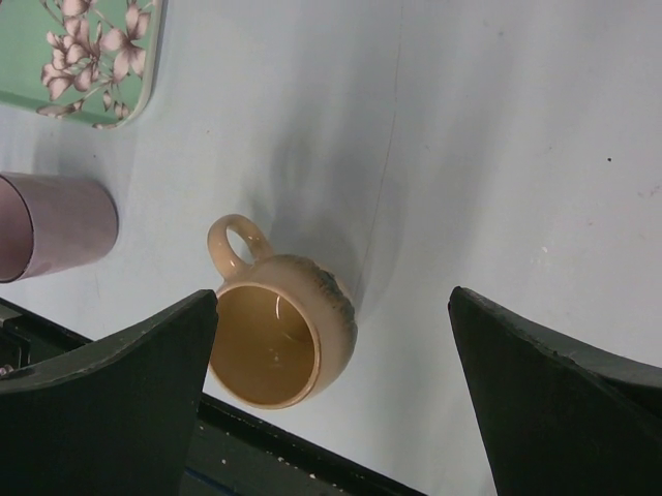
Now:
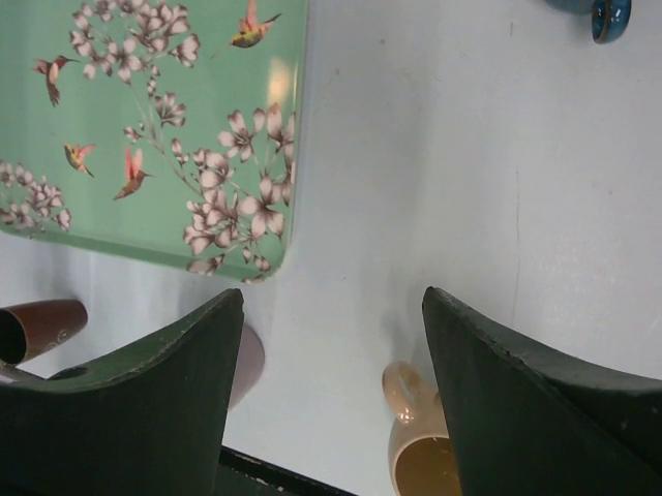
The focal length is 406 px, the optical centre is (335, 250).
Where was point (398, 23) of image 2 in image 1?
out of view
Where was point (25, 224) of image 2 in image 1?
out of view
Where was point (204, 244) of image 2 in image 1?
[63, 86]
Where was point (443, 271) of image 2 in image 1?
[311, 125]
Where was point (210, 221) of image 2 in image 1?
[70, 58]
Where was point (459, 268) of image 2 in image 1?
[329, 122]
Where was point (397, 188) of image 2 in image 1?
[271, 23]
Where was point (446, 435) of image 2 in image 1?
[258, 283]
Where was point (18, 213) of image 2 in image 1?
out of view
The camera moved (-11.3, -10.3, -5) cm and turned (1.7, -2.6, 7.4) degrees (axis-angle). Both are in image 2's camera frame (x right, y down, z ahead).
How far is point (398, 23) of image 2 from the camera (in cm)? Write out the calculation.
In image 1: out of view, so can't triangulate
Estimated depth ≈ 34.6 cm
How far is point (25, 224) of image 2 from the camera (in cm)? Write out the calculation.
In image 1: out of view, so can't triangulate
Estimated depth ≈ 53.4 cm
